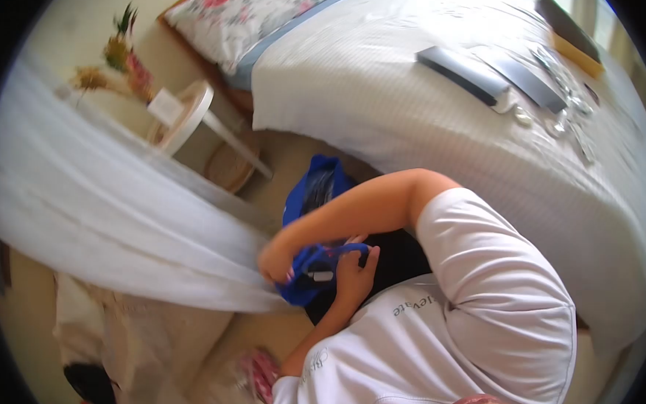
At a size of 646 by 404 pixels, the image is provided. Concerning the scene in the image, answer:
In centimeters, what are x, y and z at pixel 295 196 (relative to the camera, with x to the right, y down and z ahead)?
(-7.7, -1.7, 62.5)

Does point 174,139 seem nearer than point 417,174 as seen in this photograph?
No

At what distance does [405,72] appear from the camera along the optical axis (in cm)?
38.8

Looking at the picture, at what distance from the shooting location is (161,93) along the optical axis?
1.950 ft

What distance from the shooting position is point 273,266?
0.379 m

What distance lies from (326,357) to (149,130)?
113.6cm

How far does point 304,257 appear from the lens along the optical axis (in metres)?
0.477

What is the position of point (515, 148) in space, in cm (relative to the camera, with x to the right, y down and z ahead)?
(30.3, -9.0, 25.6)

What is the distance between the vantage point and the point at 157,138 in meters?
0.724

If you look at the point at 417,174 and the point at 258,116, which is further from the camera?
the point at 258,116

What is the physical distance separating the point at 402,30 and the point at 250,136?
0.858 m

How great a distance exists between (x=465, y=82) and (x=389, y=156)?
233mm

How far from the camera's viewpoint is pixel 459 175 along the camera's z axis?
354mm

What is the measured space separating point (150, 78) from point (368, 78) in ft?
2.406

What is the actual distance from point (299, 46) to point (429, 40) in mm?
365

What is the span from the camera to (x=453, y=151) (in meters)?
0.336

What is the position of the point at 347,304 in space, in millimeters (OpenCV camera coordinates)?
(42, 178, 364)

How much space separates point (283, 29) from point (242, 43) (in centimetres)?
18.6

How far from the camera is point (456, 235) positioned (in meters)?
0.200

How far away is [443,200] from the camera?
234 millimetres
